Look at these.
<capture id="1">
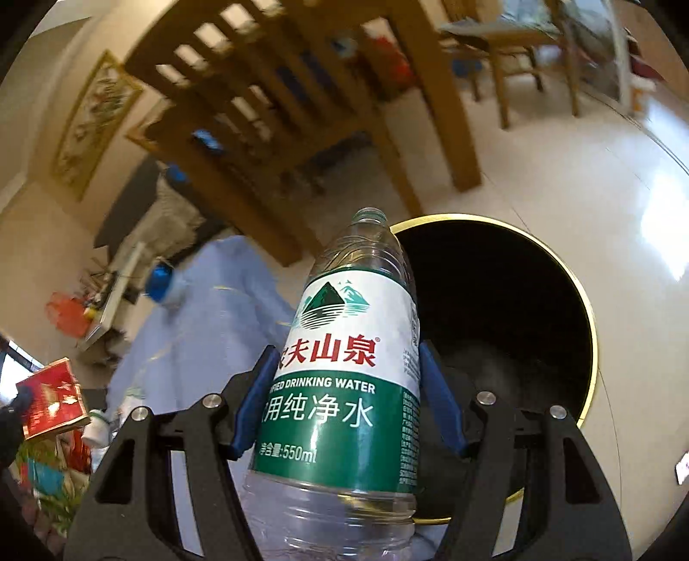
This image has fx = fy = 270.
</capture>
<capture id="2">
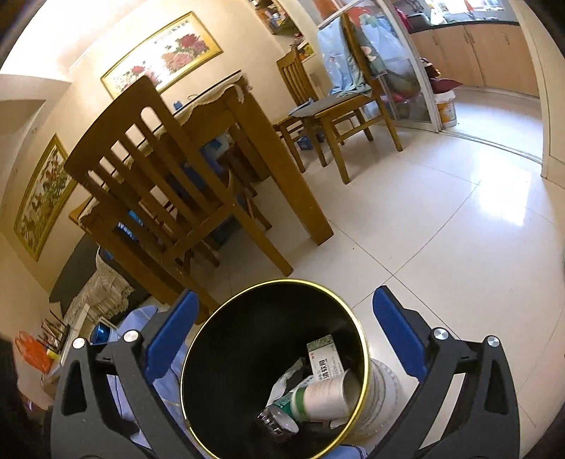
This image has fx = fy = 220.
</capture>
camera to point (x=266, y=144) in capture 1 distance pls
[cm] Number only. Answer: 60.1
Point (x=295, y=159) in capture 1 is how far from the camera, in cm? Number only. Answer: 63.5
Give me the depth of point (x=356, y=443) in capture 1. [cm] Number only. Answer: 6.6
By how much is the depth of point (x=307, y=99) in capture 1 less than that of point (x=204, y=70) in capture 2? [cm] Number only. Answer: 105.6
